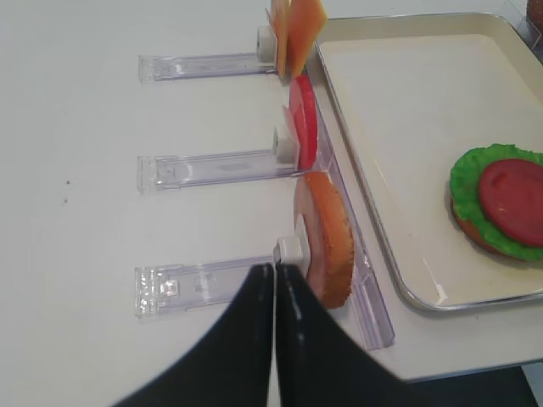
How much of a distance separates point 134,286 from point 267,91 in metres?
0.249

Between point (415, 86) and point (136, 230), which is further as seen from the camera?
point (415, 86)

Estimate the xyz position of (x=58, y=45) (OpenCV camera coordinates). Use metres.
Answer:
(-0.259, -0.169, 0.510)

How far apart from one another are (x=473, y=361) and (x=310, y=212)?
159 millimetres

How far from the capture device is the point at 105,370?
30.4 cm

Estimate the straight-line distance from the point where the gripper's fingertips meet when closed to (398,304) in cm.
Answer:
23.2

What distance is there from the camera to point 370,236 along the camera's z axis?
0.355m

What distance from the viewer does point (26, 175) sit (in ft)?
1.323

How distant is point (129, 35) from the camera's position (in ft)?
1.708

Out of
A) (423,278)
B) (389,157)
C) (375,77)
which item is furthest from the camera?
(375,77)

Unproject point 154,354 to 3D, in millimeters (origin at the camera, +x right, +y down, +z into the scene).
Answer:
(-87, 125, 309)

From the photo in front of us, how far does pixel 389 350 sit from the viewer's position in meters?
0.302

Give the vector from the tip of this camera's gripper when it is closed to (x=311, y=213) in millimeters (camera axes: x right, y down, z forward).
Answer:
(25, -9, 154)

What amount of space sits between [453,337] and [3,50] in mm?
567

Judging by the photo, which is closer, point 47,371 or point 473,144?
point 47,371

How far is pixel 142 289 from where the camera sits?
1.105 feet

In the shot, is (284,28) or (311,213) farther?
(284,28)

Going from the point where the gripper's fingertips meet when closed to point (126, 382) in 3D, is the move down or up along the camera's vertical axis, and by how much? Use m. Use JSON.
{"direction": "down", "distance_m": 0.114}

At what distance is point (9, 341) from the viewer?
318 millimetres

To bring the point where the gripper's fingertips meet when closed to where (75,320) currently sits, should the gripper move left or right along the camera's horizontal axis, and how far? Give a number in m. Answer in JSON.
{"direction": "left", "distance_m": 0.154}

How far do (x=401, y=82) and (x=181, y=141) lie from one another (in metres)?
0.248

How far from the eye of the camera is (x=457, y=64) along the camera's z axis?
0.475 metres

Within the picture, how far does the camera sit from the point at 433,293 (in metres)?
0.323

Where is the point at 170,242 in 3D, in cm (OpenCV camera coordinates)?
(-8.9, 5.0, 36.1)

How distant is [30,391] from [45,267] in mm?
96

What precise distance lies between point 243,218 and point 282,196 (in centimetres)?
4.3

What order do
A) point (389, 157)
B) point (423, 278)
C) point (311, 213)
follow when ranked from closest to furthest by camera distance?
point (311, 213)
point (423, 278)
point (389, 157)
